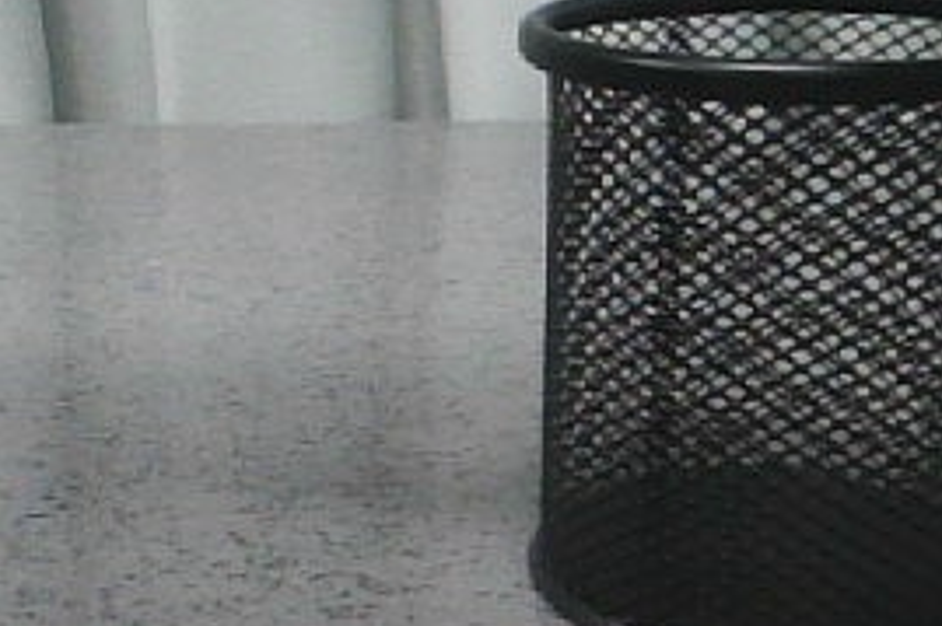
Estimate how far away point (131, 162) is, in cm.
71.9
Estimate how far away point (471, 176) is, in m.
0.687
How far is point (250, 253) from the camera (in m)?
0.691
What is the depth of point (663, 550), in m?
0.271
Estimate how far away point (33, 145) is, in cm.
67.9
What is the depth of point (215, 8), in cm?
65.6
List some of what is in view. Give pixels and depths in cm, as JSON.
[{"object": "black mesh pen cup", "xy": [803, 229], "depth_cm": 24.3}]
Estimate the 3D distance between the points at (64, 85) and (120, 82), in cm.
2.4
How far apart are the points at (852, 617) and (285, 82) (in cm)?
45.7
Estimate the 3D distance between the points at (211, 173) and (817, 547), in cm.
46.3
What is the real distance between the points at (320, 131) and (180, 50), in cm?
6.2
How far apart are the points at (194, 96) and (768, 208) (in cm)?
46.4
